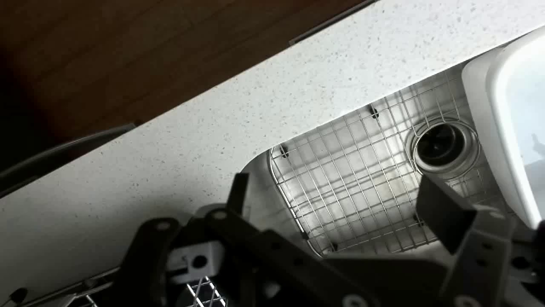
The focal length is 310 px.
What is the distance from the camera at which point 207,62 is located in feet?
4.517

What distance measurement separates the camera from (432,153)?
64.2 centimetres

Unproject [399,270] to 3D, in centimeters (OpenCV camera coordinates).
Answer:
(3.6, 3.4, 9.1)

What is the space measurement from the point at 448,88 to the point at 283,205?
0.396 metres

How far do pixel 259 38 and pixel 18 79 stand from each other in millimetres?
1189

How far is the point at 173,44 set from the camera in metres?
1.368

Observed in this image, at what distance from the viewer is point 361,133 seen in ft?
2.066

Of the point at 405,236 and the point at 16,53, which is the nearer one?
the point at 405,236

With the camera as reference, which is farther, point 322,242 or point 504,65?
point 322,242

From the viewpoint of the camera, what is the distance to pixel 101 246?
0.483 meters

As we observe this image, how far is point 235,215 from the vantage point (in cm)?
11.7

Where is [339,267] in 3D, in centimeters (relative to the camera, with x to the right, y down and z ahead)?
(1.9, 3.4, 9.3)

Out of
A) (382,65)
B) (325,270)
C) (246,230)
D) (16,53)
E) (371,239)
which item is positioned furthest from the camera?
(16,53)

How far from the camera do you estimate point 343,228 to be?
0.702 meters

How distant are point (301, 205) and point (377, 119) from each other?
0.790 feet

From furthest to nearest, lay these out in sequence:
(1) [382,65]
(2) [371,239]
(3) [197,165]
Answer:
(2) [371,239] → (3) [197,165] → (1) [382,65]

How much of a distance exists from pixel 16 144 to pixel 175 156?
1.439m

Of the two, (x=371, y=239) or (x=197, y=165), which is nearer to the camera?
(x=197, y=165)

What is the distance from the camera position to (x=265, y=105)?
387 millimetres

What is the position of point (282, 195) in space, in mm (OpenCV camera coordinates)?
(16, 88, 670)

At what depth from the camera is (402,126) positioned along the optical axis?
62.2cm

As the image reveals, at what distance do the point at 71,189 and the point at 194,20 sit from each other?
42.14 inches

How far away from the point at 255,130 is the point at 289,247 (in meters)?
0.314
